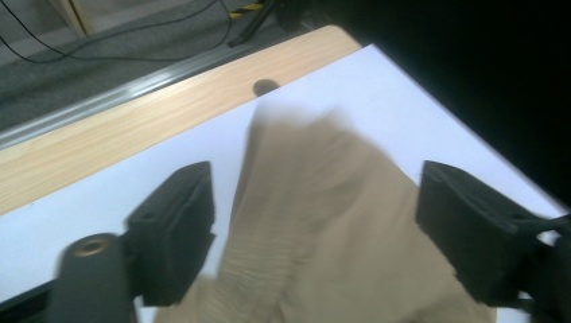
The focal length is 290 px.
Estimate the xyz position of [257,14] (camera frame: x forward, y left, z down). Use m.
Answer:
(1.421, 0.136, -0.721)

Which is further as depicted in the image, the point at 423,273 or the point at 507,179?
the point at 507,179

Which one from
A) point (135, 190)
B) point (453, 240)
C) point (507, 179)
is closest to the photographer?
point (453, 240)

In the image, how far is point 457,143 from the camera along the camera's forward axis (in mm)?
497

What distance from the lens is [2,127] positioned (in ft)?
3.411

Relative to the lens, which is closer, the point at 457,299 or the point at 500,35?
the point at 457,299

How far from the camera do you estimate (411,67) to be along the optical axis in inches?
27.99

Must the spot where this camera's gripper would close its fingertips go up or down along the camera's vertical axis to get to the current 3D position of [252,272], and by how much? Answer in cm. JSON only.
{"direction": "down", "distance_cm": 11.8}

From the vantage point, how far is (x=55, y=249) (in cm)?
30.8

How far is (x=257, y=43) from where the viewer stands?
1.460 metres

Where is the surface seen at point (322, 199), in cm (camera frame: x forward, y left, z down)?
(39.5, -5.0, 5.1)

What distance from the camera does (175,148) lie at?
39.1 cm

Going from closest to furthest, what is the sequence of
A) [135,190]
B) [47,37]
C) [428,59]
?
[135,190]
[428,59]
[47,37]

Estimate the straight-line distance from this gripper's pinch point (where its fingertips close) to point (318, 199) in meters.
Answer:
0.286

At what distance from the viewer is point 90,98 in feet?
3.467

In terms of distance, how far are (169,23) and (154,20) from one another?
0.070m

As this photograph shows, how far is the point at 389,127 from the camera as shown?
0.485 meters

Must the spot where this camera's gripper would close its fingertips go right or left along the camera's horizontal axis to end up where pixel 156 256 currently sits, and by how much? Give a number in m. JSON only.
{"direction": "left", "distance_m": 0.039}

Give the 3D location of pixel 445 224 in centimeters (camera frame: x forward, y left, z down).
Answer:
(8.2, -4.5, 1.8)

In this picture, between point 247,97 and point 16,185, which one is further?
point 247,97

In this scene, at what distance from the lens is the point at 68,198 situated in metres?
0.335

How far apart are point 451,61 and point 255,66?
0.464 meters

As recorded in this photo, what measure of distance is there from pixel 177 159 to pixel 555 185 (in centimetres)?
66.7

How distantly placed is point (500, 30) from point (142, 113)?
0.674 meters

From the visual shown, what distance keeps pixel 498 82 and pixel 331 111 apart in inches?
15.39

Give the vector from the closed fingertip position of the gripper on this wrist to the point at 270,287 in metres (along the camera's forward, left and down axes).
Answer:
(0.212, 0.027, 0.133)
